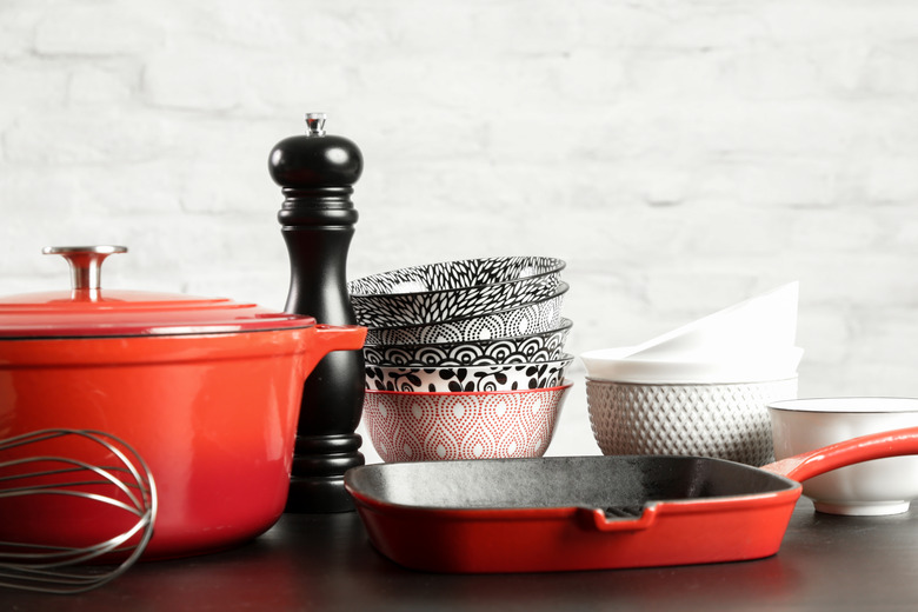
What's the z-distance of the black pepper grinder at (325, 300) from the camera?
It's roughly 110 cm from the lens.
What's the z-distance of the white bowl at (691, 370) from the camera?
It's roughly 112 cm from the lens.
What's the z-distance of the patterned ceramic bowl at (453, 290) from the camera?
It's roughly 113 cm from the lens.
